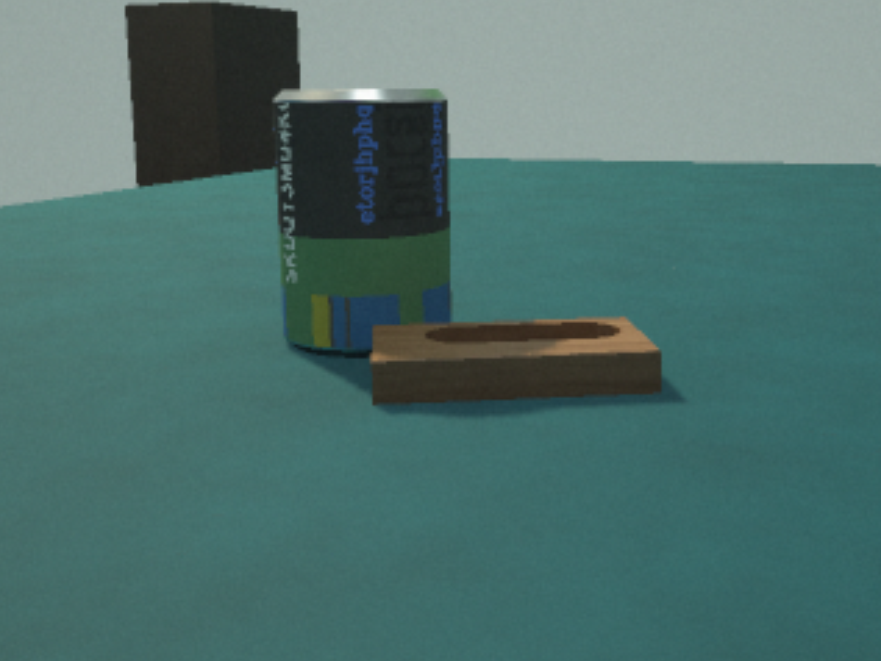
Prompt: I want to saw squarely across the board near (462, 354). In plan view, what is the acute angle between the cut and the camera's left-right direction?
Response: 87°

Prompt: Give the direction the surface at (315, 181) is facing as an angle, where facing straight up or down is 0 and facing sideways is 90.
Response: 90°

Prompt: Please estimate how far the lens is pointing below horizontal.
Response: 13°

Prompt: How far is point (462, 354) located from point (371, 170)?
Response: 9.1 cm

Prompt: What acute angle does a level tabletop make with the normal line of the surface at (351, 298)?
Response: 0°

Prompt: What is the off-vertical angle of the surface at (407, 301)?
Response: 0°

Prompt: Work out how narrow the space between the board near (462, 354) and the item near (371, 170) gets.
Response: 0.6 cm

